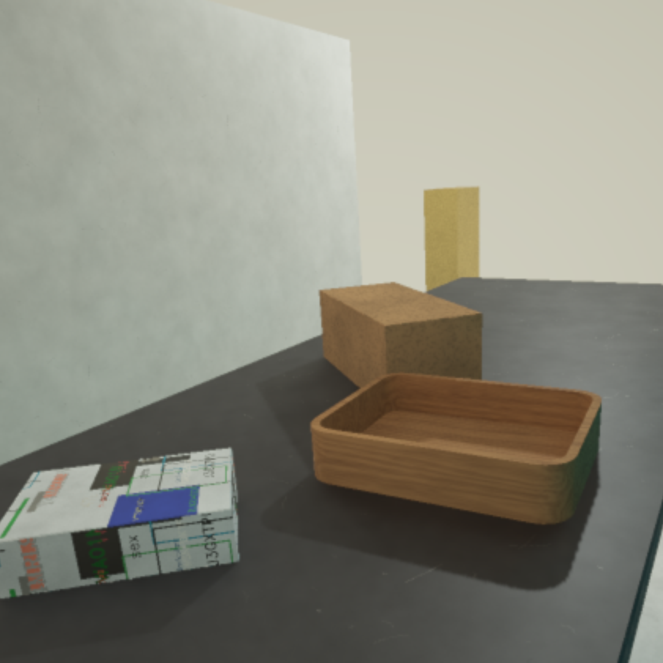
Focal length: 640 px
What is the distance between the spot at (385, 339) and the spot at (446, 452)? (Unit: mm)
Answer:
217 mm
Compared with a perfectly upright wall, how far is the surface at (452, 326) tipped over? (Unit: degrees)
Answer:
1 deg
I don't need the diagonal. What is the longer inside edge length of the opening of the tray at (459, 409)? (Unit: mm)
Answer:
207 mm
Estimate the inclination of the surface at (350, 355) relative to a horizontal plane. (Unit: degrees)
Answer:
90 deg
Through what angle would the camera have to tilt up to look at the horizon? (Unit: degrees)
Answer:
13 deg
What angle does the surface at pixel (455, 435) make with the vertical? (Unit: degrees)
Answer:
90 deg
